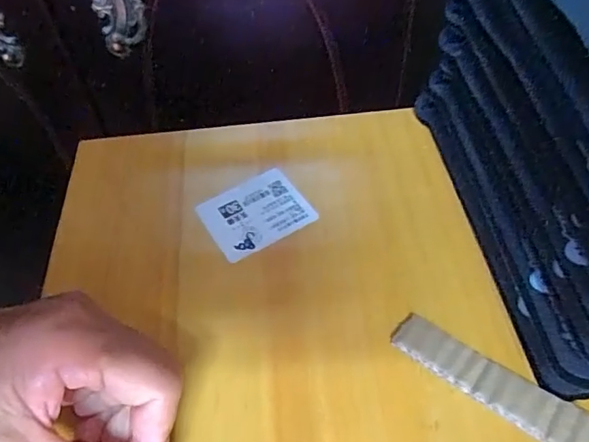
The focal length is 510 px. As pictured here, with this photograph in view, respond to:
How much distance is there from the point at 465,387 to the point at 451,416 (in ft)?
0.048

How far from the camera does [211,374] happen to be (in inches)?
9.46

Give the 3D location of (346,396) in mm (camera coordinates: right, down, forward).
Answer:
(23, 79, 234)

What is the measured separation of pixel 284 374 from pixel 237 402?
2.5cm

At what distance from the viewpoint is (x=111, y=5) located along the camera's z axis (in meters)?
0.401

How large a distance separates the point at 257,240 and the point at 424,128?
0.136m

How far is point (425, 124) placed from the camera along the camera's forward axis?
34.2 centimetres

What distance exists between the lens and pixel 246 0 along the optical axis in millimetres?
426

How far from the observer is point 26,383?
171mm

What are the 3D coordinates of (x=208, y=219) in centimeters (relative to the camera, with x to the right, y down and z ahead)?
(-5.2, -0.1, 30.0)

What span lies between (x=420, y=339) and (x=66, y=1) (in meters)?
0.367

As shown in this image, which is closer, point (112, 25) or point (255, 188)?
point (255, 188)

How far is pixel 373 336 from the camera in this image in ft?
0.829

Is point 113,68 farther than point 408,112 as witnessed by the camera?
Yes

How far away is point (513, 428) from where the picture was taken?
223 mm

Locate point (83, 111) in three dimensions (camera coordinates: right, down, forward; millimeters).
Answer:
(-200, -104, 469)

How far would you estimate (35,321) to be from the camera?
174 mm

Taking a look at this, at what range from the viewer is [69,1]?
0.396 m

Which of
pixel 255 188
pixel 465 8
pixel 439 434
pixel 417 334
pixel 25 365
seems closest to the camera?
pixel 25 365

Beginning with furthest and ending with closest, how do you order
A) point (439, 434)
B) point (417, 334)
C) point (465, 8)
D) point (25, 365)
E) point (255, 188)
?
point (255, 188) → point (465, 8) → point (417, 334) → point (439, 434) → point (25, 365)

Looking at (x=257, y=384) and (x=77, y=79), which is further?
(x=77, y=79)

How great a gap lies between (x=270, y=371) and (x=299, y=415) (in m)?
0.024

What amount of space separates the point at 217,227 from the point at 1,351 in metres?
0.144
